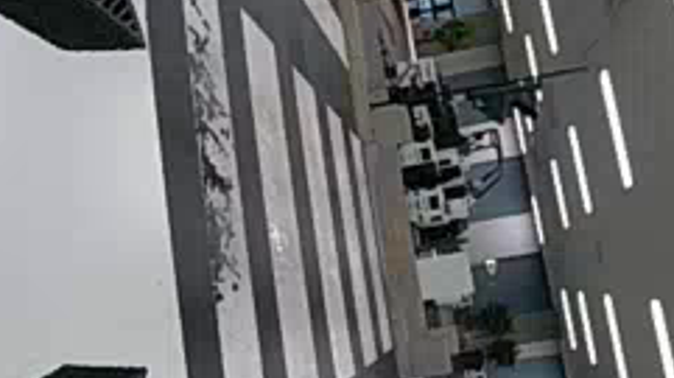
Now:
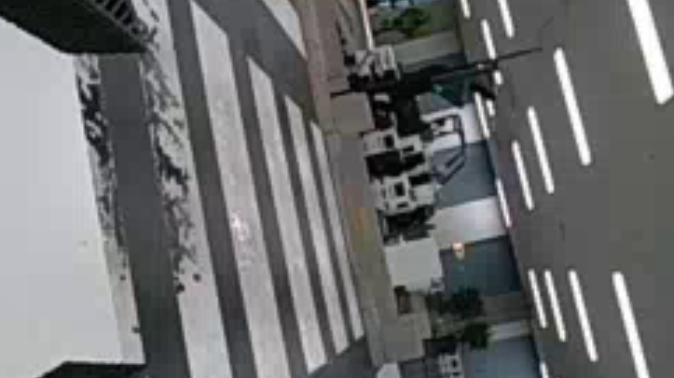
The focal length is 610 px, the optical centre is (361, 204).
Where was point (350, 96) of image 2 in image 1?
[390, 108]
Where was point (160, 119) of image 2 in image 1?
[208, 128]
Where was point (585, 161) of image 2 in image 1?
[627, 184]
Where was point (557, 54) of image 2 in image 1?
[603, 75]
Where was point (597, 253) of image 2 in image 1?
[635, 280]
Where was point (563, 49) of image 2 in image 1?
[609, 70]
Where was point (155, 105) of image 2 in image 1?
[203, 114]
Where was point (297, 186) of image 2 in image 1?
[335, 196]
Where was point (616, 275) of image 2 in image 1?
[654, 303]
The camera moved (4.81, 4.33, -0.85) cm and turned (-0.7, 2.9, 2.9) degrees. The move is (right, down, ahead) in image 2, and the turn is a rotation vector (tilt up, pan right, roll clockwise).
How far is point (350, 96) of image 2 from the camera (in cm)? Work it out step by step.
Match in image 1: (390, 108)
Lens distortion: small
With the camera's turn undone = (390, 108) rotated by (0.7, -2.9, -2.9) degrees = (354, 100)
Shift in x = 354 − 350 = 4 px, too small to triangulate
Depth by eye ≈ 692.3 cm
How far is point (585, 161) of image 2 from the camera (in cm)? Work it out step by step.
Match in image 1: (627, 184)
Lens distortion: small
With the camera's turn undone = (627, 184) rotated by (0.7, -2.9, -2.9) degrees = (590, 165)
Shift in x = 590 − 585 = 5 px, too small to triangulate
Depth by eye ≈ 645.4 cm
